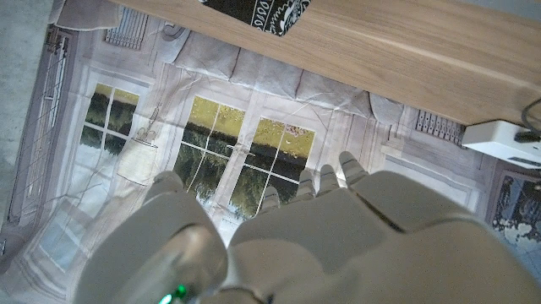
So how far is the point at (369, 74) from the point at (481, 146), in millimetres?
About 284 mm apart.

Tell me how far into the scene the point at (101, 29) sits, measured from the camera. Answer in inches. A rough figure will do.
Maybe 23 in.

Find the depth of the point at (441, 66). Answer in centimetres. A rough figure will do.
It's about 32 cm away.

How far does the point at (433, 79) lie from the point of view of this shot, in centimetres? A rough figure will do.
About 35 cm.

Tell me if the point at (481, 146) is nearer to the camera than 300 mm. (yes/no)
no

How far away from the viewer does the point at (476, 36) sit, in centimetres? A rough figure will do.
Its depth is about 25 cm.

